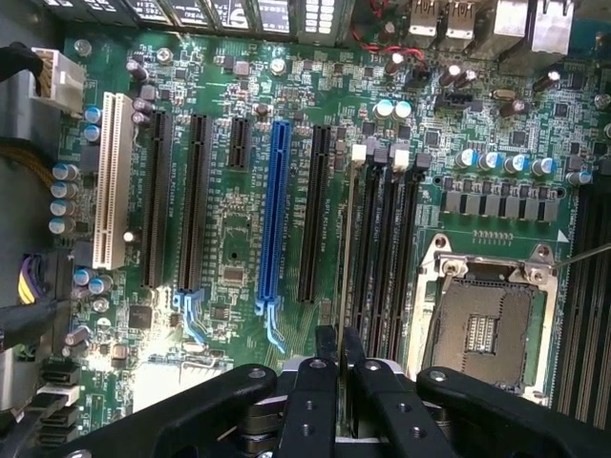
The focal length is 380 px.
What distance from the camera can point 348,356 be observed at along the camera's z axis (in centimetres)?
12.7

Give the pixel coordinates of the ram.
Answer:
(345, 258)

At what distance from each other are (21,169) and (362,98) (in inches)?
6.66

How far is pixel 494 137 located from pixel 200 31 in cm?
16.2

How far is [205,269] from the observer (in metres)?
0.197

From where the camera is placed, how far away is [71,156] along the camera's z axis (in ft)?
0.627

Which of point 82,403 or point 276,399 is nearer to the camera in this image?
point 276,399

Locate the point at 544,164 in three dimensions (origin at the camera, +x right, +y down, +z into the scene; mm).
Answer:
(121, -35, 188)

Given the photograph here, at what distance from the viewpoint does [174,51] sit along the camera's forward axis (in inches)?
7.49

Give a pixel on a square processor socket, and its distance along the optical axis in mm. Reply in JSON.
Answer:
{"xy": [488, 325], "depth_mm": 200}

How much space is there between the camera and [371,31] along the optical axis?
18.8 centimetres

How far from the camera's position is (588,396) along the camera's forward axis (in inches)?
7.95

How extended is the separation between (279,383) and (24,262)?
5.35 inches

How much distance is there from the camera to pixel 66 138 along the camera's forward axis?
190 mm

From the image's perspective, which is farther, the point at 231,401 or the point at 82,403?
the point at 82,403

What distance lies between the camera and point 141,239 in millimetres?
191

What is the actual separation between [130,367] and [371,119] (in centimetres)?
18.3

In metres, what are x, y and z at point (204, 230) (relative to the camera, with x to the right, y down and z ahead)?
(-0.052, -0.002, 0.194)

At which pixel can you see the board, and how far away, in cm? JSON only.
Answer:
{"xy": [229, 248], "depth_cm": 19.6}

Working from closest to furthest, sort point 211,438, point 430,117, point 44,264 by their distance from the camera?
point 211,438 → point 44,264 → point 430,117
